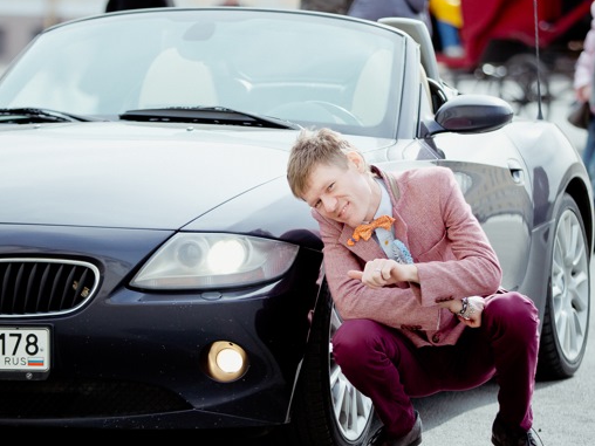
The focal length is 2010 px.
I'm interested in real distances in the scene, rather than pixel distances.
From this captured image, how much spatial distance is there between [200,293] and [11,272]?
0.55m

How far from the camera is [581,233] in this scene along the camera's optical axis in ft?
27.3

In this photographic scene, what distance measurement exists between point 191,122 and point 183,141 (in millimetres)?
417

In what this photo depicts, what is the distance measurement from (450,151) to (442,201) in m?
1.08

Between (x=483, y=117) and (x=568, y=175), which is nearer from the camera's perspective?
(x=483, y=117)

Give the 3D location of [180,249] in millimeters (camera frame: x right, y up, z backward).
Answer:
(-332, -77, -5734)

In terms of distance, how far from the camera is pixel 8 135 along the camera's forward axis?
6.82 metres

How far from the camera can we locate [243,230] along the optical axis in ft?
19.0

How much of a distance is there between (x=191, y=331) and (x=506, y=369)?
934mm

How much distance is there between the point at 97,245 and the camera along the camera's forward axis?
18.7 ft

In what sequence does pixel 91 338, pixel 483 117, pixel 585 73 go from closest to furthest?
pixel 91 338, pixel 483 117, pixel 585 73

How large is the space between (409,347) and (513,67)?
2247 cm

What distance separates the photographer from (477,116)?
6.66m

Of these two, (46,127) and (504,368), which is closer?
(504,368)

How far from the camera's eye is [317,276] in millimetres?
5946

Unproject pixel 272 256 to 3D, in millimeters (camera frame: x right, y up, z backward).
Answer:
(-73, -98, -5799)

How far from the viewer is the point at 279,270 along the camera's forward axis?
19.0ft

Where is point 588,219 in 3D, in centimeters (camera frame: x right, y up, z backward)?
(123, 1, -851)

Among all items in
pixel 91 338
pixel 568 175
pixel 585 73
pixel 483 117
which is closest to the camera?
pixel 91 338

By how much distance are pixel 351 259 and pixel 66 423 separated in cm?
94

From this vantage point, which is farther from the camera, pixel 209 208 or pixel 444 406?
pixel 444 406

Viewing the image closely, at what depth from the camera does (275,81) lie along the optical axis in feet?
23.5

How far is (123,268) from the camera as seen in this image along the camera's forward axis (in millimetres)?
5679
